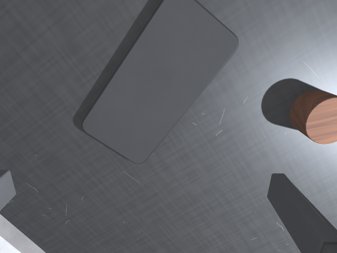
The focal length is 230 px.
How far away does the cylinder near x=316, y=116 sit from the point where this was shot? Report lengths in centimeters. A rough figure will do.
roughly 20 centimeters

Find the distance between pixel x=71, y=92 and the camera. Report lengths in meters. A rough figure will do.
roughly 0.23 meters

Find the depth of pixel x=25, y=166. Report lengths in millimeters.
roughly 256 millimeters

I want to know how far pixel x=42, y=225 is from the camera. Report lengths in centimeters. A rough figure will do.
roughly 29 centimeters

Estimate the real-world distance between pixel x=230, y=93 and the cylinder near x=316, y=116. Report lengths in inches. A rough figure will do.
roughly 3 inches

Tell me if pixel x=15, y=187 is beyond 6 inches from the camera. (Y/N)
Y

